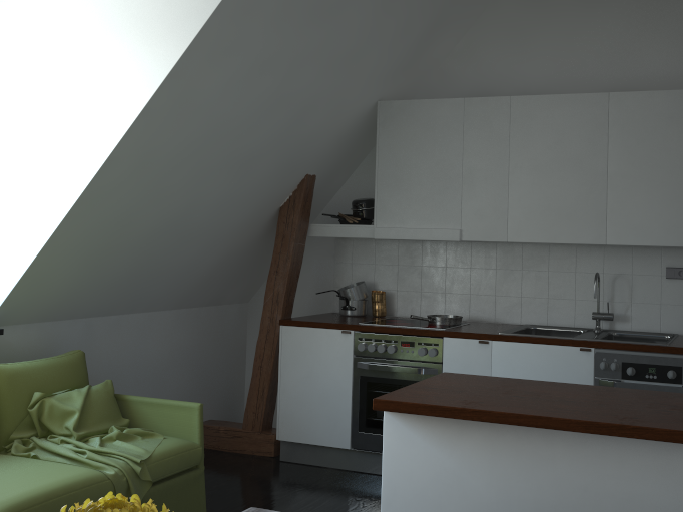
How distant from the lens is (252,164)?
5.25 metres

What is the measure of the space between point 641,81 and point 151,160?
3.10 metres

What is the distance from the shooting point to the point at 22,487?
3.56m

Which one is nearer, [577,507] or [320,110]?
[577,507]

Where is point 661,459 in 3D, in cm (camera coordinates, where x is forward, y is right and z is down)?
(262, 95, 60)

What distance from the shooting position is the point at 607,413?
2.79 metres

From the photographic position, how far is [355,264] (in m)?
6.38

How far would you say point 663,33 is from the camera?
215 inches

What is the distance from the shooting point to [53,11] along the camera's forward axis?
4363 mm

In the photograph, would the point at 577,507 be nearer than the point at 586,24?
Yes

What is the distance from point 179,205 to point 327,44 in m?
1.22

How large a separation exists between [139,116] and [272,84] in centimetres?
87

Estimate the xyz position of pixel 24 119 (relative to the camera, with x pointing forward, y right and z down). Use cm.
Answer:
(444, -156, -68)

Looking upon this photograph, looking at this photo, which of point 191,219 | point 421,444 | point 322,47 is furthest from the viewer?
point 191,219

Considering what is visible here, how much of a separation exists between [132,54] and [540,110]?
2484mm

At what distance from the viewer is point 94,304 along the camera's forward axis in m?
5.14

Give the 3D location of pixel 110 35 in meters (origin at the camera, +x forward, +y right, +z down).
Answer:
(4.21, -1.09, -1.04)

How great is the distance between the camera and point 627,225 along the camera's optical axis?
201 inches

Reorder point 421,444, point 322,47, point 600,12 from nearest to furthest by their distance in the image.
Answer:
point 421,444 < point 322,47 < point 600,12

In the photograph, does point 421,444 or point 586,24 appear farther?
point 586,24

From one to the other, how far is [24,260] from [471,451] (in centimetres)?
258

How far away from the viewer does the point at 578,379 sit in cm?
496

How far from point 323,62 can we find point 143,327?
2.03 metres
